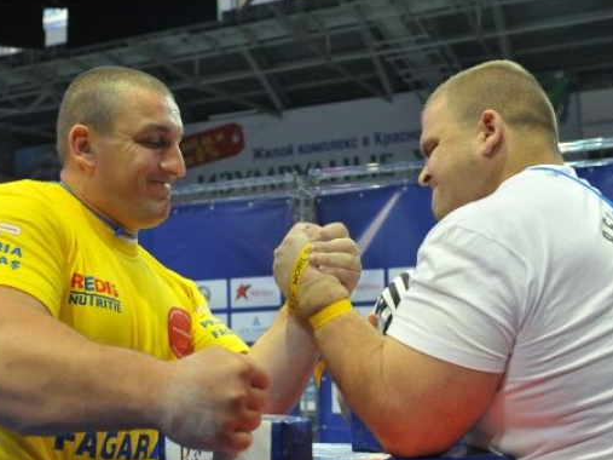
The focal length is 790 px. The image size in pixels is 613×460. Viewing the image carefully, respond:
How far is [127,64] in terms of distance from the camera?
473 inches

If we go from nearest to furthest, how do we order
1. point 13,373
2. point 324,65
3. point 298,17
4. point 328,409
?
point 13,373 → point 328,409 → point 298,17 → point 324,65

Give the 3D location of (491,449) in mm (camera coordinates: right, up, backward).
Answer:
(278, -330, -1183)

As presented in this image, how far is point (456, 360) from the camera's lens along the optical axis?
1.09 meters

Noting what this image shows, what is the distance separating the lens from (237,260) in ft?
17.0

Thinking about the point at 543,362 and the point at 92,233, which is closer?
the point at 543,362

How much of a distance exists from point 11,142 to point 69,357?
662 inches

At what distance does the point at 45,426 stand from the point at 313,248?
610mm

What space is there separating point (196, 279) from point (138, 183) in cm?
375

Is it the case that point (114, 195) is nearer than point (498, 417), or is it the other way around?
point (498, 417)

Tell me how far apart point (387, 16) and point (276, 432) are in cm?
986

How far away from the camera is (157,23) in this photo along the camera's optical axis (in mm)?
4269

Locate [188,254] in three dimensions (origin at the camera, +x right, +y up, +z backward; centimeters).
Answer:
(-80, -17, -532)

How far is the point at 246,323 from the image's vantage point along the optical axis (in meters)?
5.07

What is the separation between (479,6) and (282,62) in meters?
3.70

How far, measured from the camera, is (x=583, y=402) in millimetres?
1104

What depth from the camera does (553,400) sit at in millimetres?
1117

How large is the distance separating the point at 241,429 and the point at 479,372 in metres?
0.38

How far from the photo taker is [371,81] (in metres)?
13.2

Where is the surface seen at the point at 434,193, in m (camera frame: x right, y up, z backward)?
(0.25, 0.07, -1.56)

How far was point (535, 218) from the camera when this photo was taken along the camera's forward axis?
3.85 feet

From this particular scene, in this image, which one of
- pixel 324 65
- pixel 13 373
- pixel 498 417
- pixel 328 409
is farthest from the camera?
pixel 324 65

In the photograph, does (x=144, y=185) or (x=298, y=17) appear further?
(x=298, y=17)
